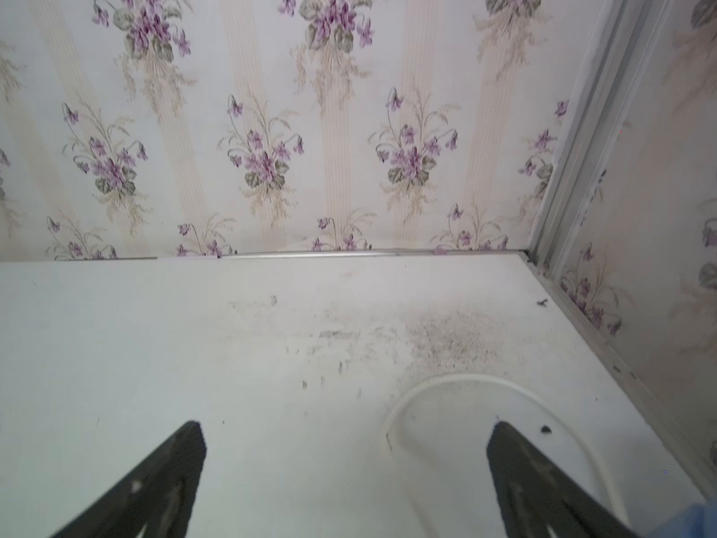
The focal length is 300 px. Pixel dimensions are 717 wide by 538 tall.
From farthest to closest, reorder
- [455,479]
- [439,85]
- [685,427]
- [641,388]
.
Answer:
[439,85] → [641,388] → [685,427] → [455,479]

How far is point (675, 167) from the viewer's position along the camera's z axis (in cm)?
33.3

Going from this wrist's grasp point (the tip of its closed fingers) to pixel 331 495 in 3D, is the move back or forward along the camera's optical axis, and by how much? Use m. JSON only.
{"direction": "forward", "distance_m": 0.136}

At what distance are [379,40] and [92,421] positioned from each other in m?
0.504

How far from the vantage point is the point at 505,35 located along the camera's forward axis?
0.398 metres

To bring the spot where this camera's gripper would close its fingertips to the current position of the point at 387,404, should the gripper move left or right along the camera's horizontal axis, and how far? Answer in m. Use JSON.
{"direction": "right", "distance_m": 0.034}

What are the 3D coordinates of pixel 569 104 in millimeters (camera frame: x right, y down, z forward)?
(294, -216, 445)

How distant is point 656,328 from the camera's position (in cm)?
34.4

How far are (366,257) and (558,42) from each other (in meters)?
0.361

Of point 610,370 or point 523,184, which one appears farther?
point 523,184

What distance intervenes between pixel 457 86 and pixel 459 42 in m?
0.047

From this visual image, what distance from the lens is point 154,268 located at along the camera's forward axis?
17.81 inches

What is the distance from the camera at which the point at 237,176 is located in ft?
1.555

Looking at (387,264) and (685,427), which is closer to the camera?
(685,427)

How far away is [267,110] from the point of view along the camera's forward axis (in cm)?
42.7

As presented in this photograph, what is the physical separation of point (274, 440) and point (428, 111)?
43.0 centimetres

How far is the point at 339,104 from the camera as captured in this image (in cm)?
42.8

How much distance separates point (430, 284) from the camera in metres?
0.444

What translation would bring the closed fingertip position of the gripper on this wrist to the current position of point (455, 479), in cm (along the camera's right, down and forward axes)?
(8.2, 10.5, 15.0)

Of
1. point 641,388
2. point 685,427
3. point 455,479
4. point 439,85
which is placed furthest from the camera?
point 439,85

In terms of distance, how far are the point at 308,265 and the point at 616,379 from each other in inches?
15.39

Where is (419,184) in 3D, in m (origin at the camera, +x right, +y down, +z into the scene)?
(0.096, -0.129, 0.498)

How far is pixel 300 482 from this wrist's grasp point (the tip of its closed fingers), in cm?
18.2

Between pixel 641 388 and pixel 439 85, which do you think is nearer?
pixel 641 388

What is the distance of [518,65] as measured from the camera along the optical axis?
0.419 m

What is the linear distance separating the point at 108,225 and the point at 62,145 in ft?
0.415

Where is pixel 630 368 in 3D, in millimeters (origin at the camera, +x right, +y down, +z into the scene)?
(307, 105, 367)
